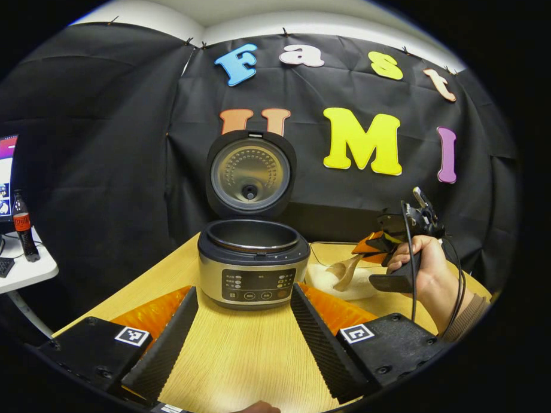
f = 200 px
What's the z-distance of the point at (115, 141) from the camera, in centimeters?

About 54.5 cm.

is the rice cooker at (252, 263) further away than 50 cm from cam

Nope.

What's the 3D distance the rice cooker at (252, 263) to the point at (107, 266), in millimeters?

About 821 mm.

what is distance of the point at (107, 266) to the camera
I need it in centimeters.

About 56.6 cm.

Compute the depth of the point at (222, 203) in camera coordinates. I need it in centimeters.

About 43.5 cm.

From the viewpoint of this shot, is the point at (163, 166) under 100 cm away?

Yep.

